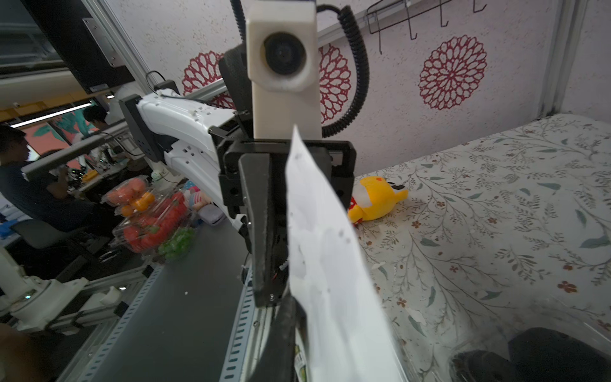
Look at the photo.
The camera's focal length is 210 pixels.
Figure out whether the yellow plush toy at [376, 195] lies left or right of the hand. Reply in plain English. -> Right, I think.
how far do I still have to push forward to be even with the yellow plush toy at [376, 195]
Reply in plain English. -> 340 mm ahead.
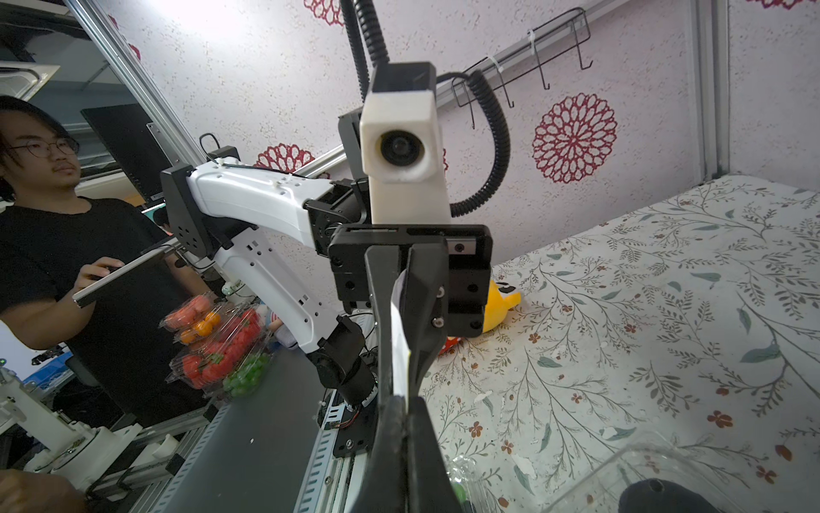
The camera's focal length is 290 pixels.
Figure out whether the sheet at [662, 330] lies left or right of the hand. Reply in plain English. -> Right, I think.
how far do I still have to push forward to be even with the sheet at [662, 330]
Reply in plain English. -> 235 mm ahead.
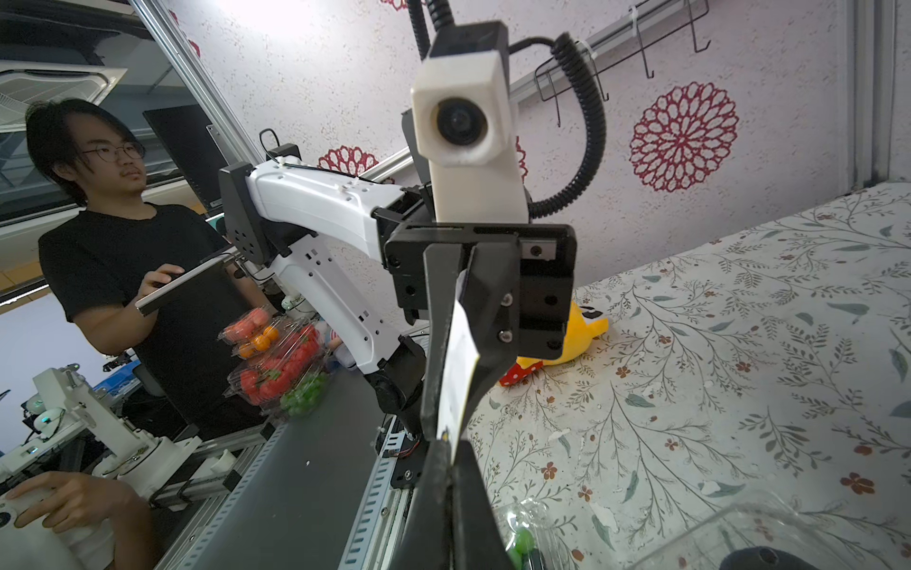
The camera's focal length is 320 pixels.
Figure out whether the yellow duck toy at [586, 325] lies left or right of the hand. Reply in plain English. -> Right, I think.
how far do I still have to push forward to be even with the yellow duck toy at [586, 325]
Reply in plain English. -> 326 mm ahead.
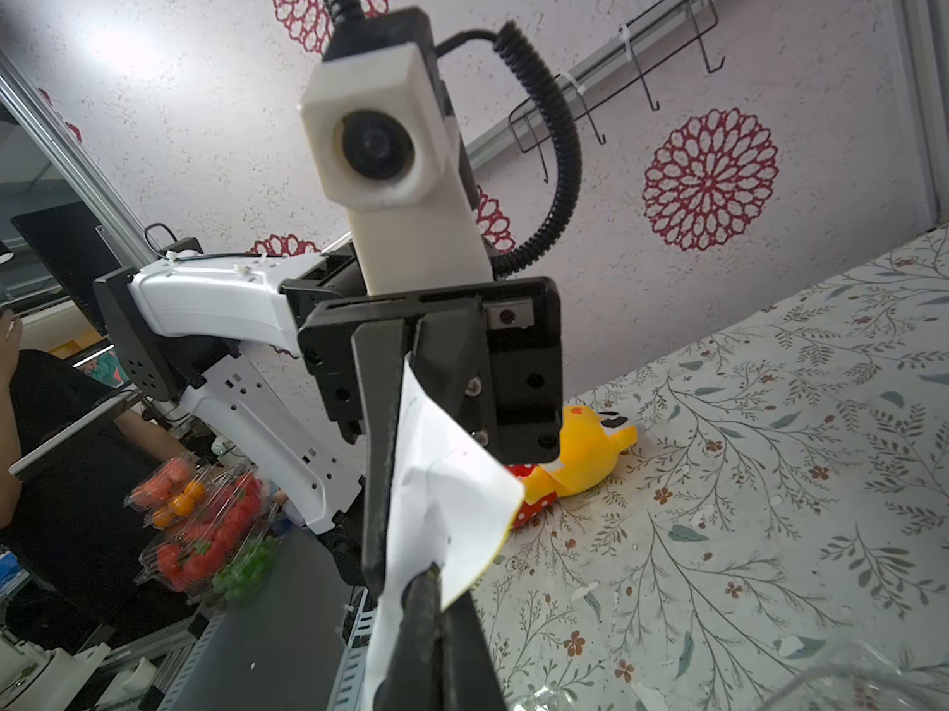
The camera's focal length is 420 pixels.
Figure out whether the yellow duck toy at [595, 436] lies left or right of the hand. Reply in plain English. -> Right, I think.
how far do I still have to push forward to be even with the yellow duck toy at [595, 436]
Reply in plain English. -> 319 mm ahead.
